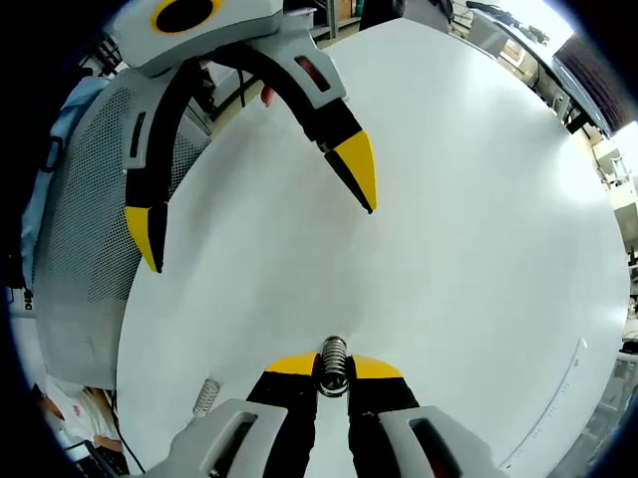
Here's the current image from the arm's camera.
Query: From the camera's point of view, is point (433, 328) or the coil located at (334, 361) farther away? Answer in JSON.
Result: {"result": "point (433, 328)"}
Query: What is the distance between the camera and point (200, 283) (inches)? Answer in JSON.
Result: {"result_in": 6.3}
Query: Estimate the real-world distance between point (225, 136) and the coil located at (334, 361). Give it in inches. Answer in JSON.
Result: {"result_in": 8.9}
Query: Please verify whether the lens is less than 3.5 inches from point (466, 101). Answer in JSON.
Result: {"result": false}
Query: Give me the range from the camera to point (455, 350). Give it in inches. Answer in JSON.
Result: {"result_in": 5.5}
